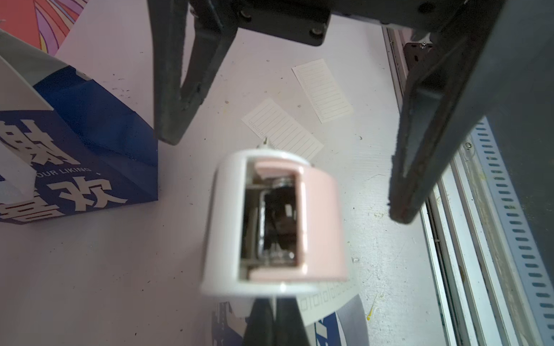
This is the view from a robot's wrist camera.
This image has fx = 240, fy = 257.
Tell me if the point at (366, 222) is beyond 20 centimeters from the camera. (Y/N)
Y

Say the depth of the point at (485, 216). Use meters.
I'd estimate 0.372 meters.

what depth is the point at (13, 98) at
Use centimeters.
The depth is 17.8 centimeters.

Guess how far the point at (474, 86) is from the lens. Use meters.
0.072 meters or so.

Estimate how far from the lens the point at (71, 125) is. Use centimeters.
Around 22.0 centimeters.

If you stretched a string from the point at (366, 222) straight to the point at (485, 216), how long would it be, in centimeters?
roughly 17.9 centimeters

